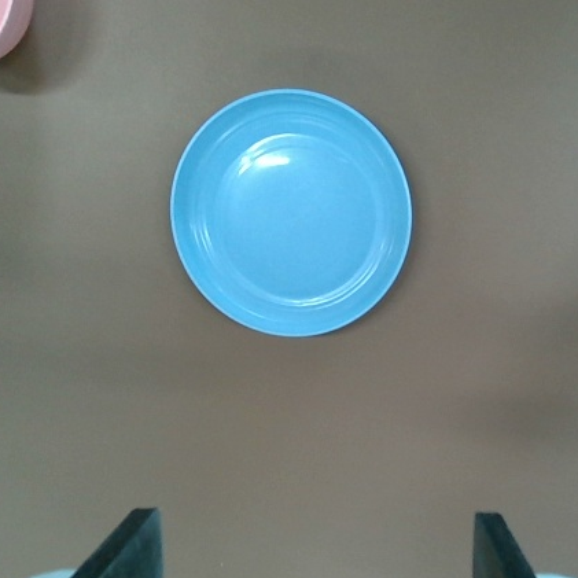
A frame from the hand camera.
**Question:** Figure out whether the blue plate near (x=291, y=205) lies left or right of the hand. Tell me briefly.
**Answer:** It's left for the blue plate near (x=291, y=205).

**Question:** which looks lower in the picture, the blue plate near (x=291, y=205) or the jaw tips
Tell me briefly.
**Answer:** The jaw tips are lower in the picture.

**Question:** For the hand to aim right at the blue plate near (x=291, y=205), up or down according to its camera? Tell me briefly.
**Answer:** Shift up.

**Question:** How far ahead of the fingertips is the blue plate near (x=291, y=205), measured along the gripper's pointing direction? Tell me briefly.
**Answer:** It's 12.0 inches.

